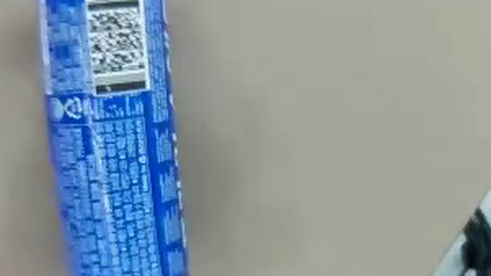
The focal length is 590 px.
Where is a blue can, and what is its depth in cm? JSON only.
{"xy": [103, 18], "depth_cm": 20.2}
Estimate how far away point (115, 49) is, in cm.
20.7
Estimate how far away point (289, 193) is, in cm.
29.7
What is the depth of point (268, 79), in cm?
27.8
